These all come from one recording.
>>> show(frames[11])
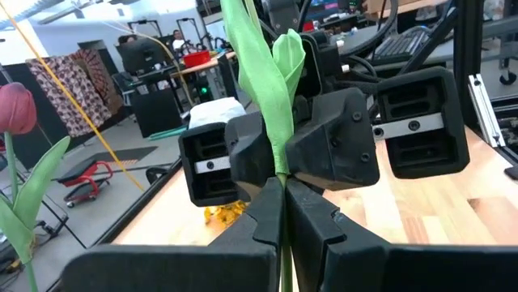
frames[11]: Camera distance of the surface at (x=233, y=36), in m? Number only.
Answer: 0.121
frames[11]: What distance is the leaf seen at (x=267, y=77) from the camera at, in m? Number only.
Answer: 0.115
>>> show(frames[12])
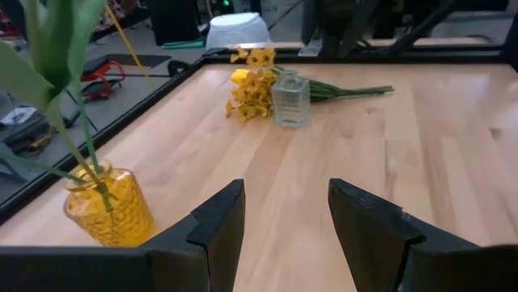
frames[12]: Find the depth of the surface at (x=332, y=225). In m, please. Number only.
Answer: 0.295
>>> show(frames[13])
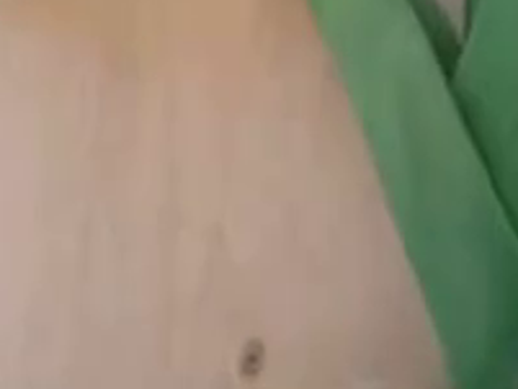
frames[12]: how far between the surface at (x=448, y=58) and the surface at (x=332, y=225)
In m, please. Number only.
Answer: 0.526
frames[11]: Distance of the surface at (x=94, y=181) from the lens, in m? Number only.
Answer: 2.995
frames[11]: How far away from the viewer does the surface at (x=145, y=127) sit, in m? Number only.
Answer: 4.249
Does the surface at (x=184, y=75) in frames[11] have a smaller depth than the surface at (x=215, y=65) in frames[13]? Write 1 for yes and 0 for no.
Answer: 0
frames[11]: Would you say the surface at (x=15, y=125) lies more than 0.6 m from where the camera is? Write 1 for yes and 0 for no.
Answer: 0
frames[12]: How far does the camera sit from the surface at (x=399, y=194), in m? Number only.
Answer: 0.314
